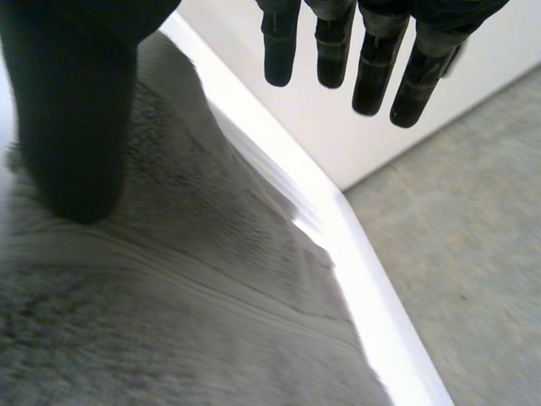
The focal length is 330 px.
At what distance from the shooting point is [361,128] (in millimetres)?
729

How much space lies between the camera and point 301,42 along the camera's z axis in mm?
576

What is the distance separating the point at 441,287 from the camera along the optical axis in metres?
0.61

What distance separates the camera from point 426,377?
0.48 meters

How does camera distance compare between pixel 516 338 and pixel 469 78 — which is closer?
pixel 516 338

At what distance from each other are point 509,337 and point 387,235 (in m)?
0.28

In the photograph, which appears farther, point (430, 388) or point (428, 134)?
point (428, 134)

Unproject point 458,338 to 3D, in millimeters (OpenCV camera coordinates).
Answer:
(320, 232, 553)

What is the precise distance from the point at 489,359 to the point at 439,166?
0.40 m

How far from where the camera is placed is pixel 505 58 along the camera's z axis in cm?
68.2

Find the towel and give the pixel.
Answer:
(212, 296)

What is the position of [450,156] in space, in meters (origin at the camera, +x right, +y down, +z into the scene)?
(0.405, -0.096, 0.734)

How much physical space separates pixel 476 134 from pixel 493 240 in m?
0.26

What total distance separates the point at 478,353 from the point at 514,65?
1.921ft

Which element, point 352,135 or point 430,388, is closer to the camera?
point 430,388

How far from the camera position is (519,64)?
69.9 centimetres

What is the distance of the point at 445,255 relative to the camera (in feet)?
2.08

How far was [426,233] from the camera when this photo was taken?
67.9cm
